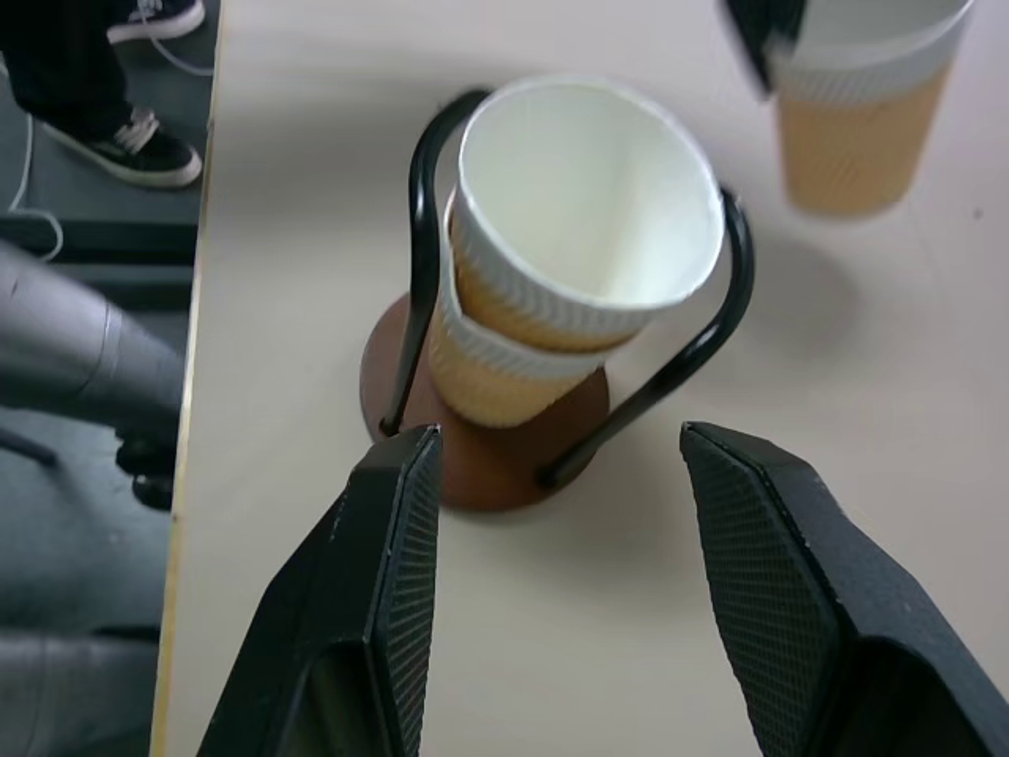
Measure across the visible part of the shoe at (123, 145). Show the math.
Physical span ≈ 13.2 cm
Opposite edges: (107, 172), (147, 109)
Apparent span = √((147 − 107)² + (172 − 109)²) = 75 px
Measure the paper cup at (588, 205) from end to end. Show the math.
Physical span ≈ 7.6 cm
Opposite edges: (588, 78), (588, 349)
Apparent span = 349 − 78 = 271 px
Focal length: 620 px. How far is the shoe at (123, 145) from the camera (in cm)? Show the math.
Depth = focal length × physical span / apparent span = 620 × 13.2 / 75 = 109.1 cm
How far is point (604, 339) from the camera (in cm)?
17.2
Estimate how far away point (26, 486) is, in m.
0.910
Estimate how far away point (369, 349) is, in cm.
25.8
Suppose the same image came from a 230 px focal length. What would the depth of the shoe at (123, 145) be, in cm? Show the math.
Depth = focal length × physical span / apparent span = 230 × 13.2 / 75 = 40.5 cm
